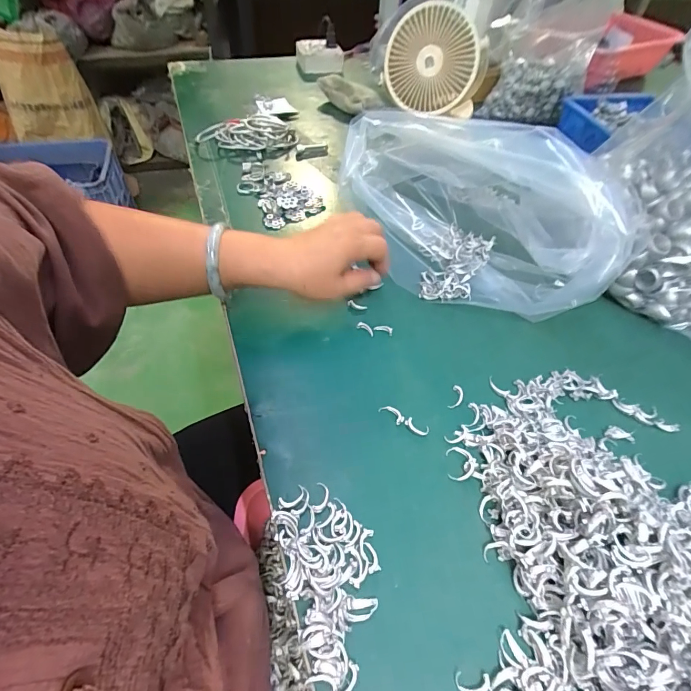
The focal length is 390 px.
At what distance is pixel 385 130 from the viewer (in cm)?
44.5

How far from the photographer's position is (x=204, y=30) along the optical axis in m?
1.42

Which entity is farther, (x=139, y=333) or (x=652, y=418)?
(x=139, y=333)

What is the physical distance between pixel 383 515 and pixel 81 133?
66.97 inches

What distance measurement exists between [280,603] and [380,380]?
9.46 inches

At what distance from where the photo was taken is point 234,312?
40.4 centimetres

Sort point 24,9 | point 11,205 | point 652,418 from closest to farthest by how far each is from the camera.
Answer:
point 11,205, point 652,418, point 24,9

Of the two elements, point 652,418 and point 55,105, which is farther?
point 55,105

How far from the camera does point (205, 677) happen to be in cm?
22.3

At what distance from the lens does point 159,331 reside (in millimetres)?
1331

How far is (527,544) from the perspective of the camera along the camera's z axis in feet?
0.86

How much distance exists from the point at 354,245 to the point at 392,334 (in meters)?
0.10

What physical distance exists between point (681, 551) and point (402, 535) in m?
0.17

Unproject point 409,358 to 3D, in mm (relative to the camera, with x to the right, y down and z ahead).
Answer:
(63, 13, 383)

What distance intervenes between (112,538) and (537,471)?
264 mm

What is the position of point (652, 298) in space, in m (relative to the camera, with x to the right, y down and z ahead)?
(0.330, -0.050, 0.421)

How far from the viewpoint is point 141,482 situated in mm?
200

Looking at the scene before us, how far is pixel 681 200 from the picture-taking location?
424mm

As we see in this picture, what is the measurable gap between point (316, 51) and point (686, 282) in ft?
2.74

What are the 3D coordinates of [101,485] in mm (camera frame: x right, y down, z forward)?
(-109, 62, 174)

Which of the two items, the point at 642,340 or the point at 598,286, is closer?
the point at 598,286

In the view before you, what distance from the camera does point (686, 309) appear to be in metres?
0.42

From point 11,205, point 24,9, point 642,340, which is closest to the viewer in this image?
point 11,205
